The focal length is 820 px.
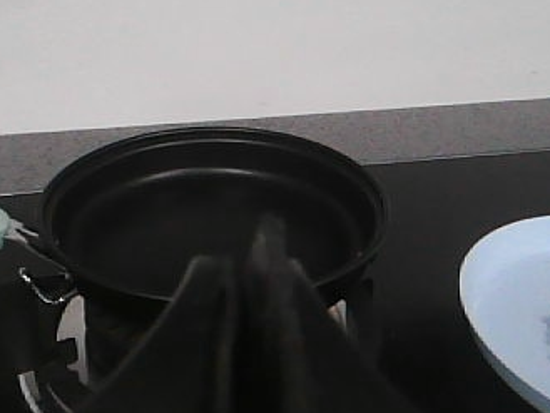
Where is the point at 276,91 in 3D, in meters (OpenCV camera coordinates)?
(0.001, -0.097, 0.683)

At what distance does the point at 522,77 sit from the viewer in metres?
0.737

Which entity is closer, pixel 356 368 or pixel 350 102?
pixel 356 368

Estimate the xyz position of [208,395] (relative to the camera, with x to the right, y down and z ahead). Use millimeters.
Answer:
(-7, 18, 83)

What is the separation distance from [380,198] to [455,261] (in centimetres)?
13.2

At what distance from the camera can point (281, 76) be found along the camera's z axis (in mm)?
677

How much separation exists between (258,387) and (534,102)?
0.694 m

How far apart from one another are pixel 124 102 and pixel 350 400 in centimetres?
59.6

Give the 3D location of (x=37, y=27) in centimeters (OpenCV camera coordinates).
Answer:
(-17.8, -13.4, 60.4)

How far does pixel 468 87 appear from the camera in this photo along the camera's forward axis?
2.390 ft

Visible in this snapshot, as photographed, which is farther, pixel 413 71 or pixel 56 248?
pixel 413 71

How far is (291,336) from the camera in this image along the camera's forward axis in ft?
0.313

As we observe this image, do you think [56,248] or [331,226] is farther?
[331,226]

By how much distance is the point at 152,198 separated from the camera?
1.452 feet

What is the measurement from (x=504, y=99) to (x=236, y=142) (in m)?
0.370

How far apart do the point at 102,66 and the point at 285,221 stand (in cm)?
27.3

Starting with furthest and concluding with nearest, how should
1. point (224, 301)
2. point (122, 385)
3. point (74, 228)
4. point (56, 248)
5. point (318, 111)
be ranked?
1. point (318, 111)
2. point (74, 228)
3. point (56, 248)
4. point (224, 301)
5. point (122, 385)

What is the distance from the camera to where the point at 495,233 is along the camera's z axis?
0.497 meters

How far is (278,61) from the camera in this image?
668mm

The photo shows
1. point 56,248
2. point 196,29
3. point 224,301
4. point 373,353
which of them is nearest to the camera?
point 224,301

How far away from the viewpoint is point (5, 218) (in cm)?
34.3

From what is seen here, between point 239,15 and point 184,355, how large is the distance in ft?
1.885

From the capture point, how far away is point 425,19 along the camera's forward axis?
2.234 ft
